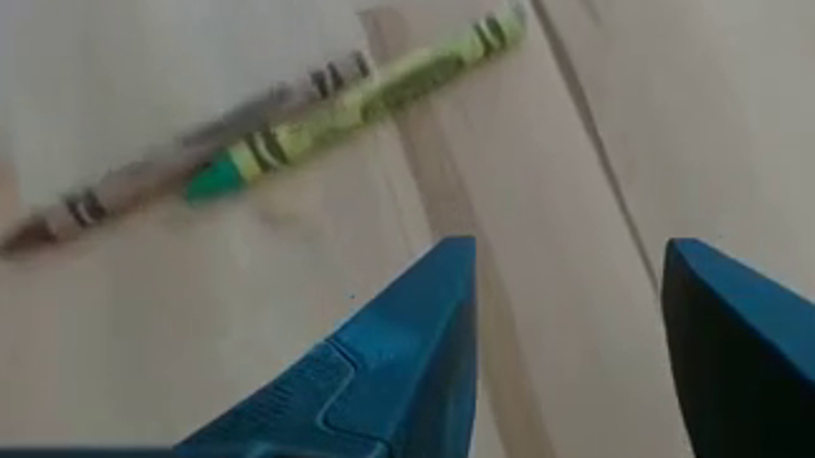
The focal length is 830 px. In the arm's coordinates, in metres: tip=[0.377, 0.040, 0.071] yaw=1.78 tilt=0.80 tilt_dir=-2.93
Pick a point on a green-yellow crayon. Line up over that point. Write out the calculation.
Green-yellow crayon: pixel (289, 142)
Spot straight below the gripper: (564, 383)
Gap right in the picture ≈ -0.064 m
Gap up in the picture ≈ 0.054 m
Picture right, in the arm's axes = (cos(yaw), sin(yaw)) = (cos(1.78), sin(1.78)) = (-0.208, 0.978)
Picture up, in the arm's axes = (-sin(yaw), cos(yaw)) = (-0.978, -0.208)
Move = gap right · picture right + gap up · picture up = -0.064 · (-0.208, 0.978) + 0.054 · (-0.978, -0.208) = (-0.040, -0.074) m
New position = tip + move = (0.377, 0.040) + (-0.040, -0.074) = (0.337, -0.034) m
Length of the move = √((-0.040)² + (-0.074)²) = 0.084 m
Lined up to begin with (within 0.02 m)? 0.084 ≥ 0.02, so no
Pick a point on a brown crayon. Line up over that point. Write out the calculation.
Brown crayon: pixel (97, 201)
Spot straight below the gripper: (564, 383)
Gap right in the picture ≈ -0.106 m
Gap up in the picture ≈ 0.039 m
Picture right, in the arm's axes = (cos(yaw), sin(yaw)) = (cos(1.78), sin(1.78)) = (-0.208, 0.978)
Picture up, in the arm's axes = (-sin(yaw), cos(yaw)) = (-0.978, -0.208)
Move = gap right · picture right + gap up · picture up = -0.106 · (-0.208, 0.978) + 0.039 · (-0.978, -0.208) = (-0.016, -0.112) m
New position = tip + move = (0.377, 0.040) + (-0.016, -0.112) = (0.361, -0.072) m
Length of the move = √((-0.016)² + (-0.112)²) = 0.113 m
Lined up to begin with (within 0.02 m)? 0.113 ≥ 0.02, so no
